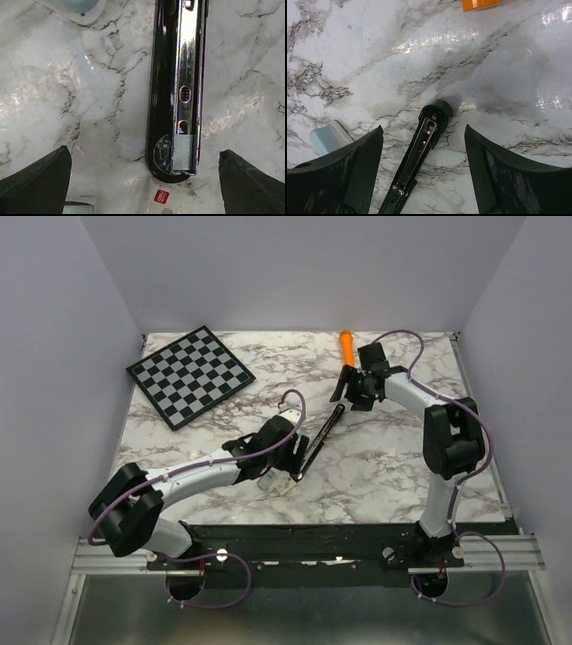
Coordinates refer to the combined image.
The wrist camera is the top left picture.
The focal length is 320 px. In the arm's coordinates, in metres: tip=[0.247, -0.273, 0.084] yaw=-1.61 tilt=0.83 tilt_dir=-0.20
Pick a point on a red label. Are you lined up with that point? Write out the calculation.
Red label: pixel (161, 197)
Spot straight below the gripper: (131, 139)
Error right in the image ≈ 0.017 m
Error up in the image ≈ -0.036 m
Image right, in the arm's axes = (cos(yaw), sin(yaw)) = (cos(-1.61), sin(-1.61)) = (-0.039, -0.999)
Image up, in the arm's axes = (-sin(yaw), cos(yaw)) = (0.999, -0.039)
Move = error right × image right + error up × image up = 0.017 × (-0.039, -0.999) + (-0.036) × (0.999, -0.039) = (-0.037, -0.016) m
Target = tip + move = (0.247, -0.273) + (-0.037, -0.016) = (0.210, -0.289) m
Length of the move = √((-0.037)² + (-0.016)²) = 0.040 m
Lined up (within 0.02 m)? 0.040 ≥ 0.02, so no
